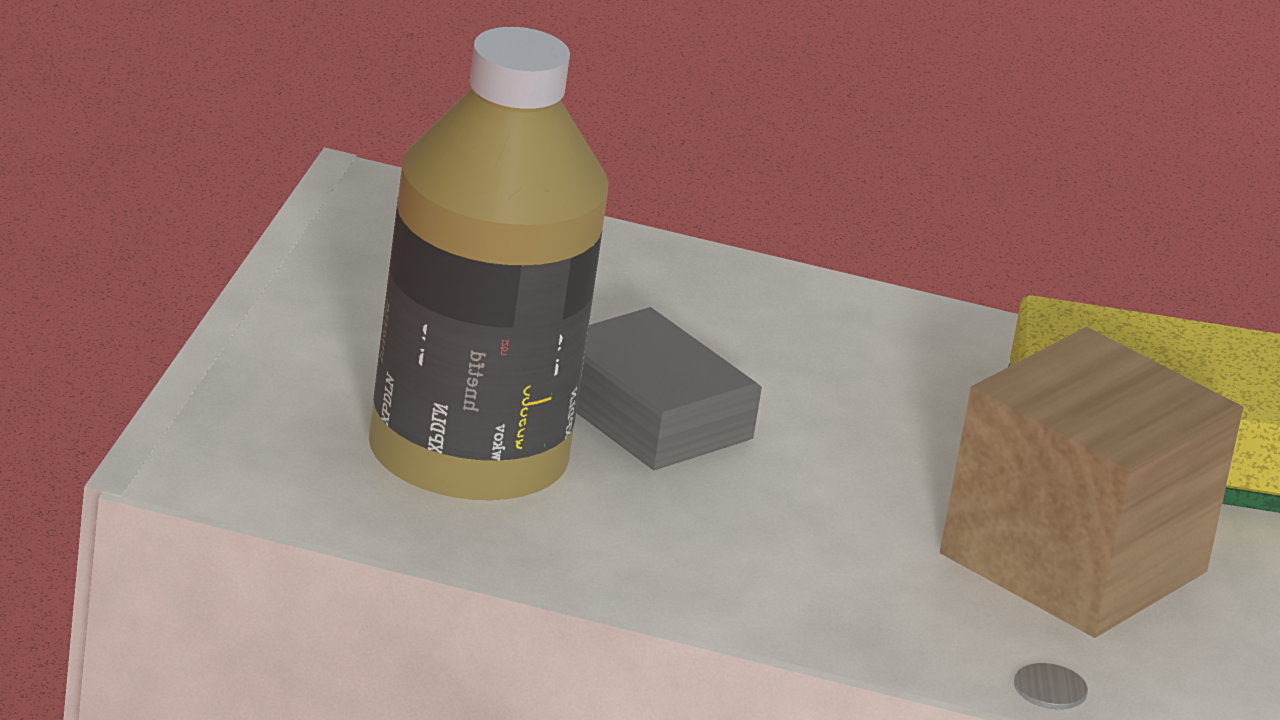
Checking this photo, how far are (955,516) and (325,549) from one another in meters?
0.20

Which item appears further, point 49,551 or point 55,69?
point 55,69

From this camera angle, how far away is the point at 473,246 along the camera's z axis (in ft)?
5.18

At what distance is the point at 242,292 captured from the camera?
1718 millimetres

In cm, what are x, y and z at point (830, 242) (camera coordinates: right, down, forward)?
(10.5, -6.5, 281.0)

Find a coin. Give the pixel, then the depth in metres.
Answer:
(1050, 686), 1.569 metres

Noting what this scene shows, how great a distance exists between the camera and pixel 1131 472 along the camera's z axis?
1.57m

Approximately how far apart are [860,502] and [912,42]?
1.41 m

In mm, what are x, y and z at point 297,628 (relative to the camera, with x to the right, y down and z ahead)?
(-108, 85, 1599)

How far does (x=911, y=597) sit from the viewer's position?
5.272 ft

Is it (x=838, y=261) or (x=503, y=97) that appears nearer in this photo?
(x=503, y=97)

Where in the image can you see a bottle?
(491, 282)

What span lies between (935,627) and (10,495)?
3.176 ft

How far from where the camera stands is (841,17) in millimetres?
3059

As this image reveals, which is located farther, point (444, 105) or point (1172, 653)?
point (444, 105)

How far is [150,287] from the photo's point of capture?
266.9 centimetres

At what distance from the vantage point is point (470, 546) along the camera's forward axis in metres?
1.60

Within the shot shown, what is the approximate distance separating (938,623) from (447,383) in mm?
172

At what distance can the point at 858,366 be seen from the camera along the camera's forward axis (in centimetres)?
173.0
